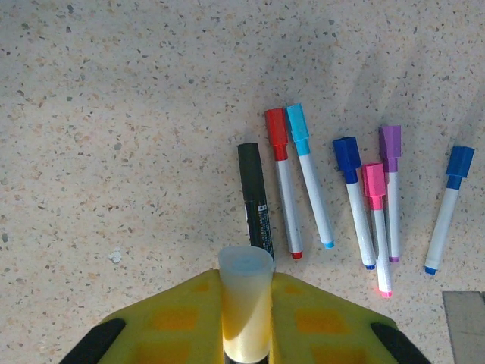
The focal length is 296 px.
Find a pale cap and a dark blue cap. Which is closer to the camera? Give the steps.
Pale cap: at (245, 265), depth ≈ 8.4 cm
Dark blue cap: at (346, 154), depth ≈ 20.8 cm
Comparison: 8.4 < 20.8
Closer to the camera: pale cap
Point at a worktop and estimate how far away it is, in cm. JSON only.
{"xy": [114, 114], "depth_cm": 18.3}
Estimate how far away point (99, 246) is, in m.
0.188
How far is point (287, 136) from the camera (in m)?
0.207
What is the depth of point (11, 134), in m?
0.171
